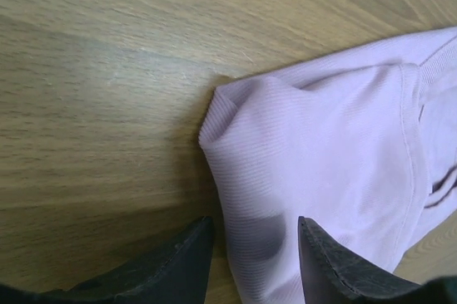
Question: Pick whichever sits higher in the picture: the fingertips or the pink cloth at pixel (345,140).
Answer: the pink cloth at pixel (345,140)

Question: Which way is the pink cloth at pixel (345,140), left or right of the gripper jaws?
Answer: right

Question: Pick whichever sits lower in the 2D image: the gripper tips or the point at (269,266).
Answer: the point at (269,266)

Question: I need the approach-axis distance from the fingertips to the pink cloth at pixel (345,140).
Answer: 6.5 cm

